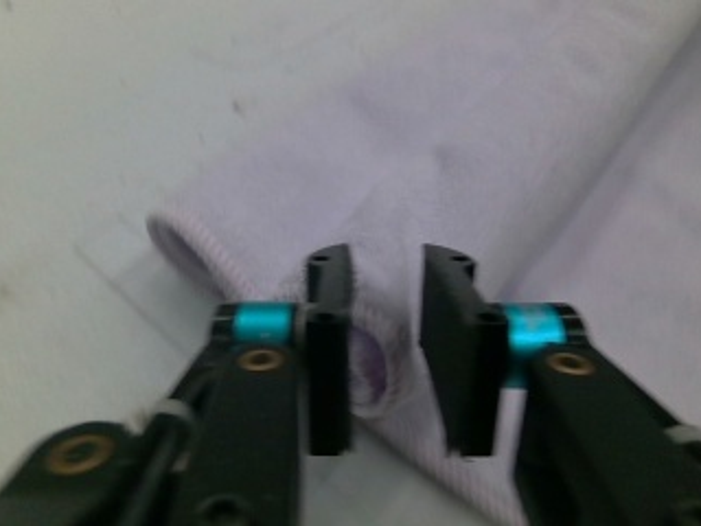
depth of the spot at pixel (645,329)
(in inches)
Its depth is about 6.9 in.

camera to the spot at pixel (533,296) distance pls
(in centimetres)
17.9 cm or so.

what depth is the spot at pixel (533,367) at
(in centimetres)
I'd say 7.1 cm.

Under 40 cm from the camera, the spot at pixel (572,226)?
Yes.

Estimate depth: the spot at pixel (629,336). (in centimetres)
The spot at pixel (629,336) sits about 17.4 cm away.

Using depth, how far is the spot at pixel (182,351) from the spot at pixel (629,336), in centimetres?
About 15.7 cm apart.

